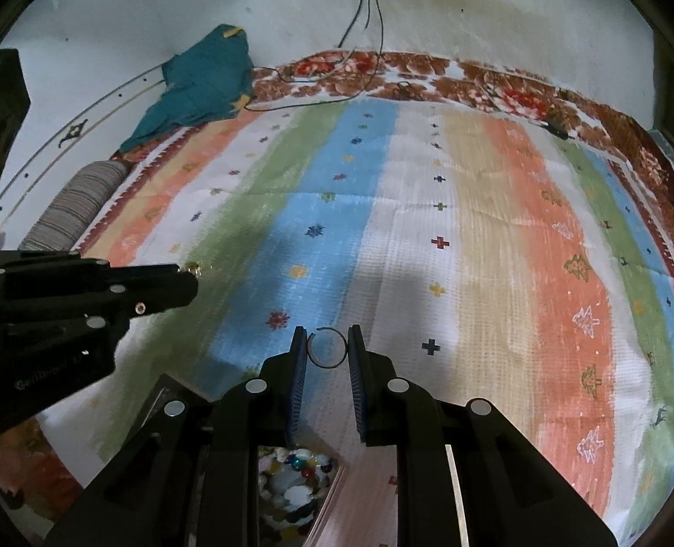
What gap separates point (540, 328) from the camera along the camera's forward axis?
0.669ft

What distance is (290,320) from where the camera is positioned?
245 mm

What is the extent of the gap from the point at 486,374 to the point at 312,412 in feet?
0.478

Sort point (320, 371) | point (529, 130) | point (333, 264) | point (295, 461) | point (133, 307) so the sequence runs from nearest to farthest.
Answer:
point (133, 307) → point (295, 461) → point (320, 371) → point (333, 264) → point (529, 130)

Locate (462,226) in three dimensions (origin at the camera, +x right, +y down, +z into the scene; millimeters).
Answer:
(145, -54, 283)

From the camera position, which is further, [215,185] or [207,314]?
[215,185]

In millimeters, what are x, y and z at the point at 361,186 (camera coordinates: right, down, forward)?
(34, -118, 349)

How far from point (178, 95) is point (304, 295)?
0.849m

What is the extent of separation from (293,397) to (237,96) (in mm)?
881

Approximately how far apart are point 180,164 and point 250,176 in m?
0.237

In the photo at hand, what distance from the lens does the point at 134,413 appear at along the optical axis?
18.3 cm

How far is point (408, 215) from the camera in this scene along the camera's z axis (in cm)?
30.3

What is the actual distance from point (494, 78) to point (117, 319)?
94.4cm

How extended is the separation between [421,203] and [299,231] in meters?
0.153

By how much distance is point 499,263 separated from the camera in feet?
0.817

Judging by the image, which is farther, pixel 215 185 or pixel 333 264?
pixel 215 185

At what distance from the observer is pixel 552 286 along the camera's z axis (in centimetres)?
22.6

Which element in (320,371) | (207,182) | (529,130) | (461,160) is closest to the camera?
(320,371)

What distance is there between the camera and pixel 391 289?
0.250 meters

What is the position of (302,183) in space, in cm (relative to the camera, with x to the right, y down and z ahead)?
(-4.9, -13.0, 37.1)

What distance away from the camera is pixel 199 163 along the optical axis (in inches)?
18.27

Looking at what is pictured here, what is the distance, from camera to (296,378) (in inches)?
3.40

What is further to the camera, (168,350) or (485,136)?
(485,136)
